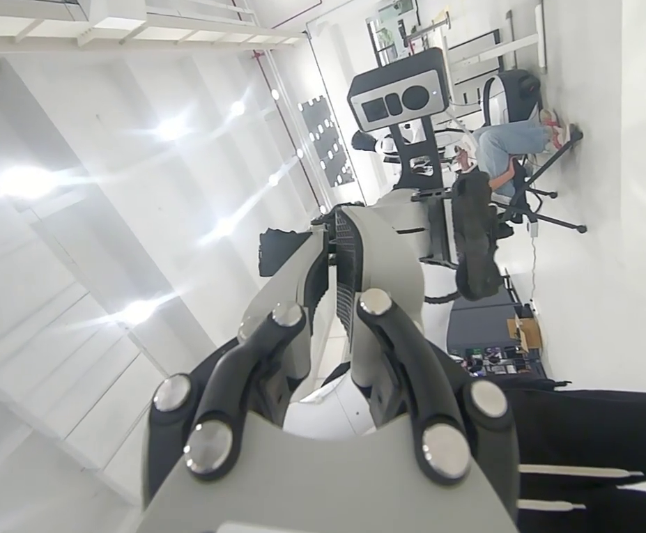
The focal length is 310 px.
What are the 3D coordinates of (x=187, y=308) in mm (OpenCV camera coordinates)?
(-2040, 592, 4831)

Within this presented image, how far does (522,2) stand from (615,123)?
1.445 m

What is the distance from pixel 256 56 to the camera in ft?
21.924

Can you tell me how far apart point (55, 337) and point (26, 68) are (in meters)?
3.338

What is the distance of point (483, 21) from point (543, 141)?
6.854ft

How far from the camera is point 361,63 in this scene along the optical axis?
6226mm

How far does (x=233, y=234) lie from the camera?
5.628 m

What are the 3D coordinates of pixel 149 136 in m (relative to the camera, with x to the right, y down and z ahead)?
(-2.701, -2.048, 4.661)

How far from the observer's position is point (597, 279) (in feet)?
6.480

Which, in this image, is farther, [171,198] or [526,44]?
[171,198]

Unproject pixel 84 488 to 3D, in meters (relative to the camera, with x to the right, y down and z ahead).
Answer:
(-2.817, 2.576, 4.128)

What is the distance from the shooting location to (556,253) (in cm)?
263.3

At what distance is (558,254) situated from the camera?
260.9 centimetres

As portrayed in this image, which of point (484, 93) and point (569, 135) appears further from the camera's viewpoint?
point (484, 93)

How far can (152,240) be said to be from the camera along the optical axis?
14.829 feet

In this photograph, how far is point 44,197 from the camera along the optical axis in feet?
12.988

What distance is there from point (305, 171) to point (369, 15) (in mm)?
3548

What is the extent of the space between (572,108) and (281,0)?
665.5 centimetres

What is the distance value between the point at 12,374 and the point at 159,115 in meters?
3.859

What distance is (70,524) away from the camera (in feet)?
13.105

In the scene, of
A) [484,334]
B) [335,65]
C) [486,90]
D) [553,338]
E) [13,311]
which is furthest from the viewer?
[335,65]

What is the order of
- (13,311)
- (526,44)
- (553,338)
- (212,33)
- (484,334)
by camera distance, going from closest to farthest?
(526,44)
(553,338)
(13,311)
(484,334)
(212,33)

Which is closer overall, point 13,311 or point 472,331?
point 13,311
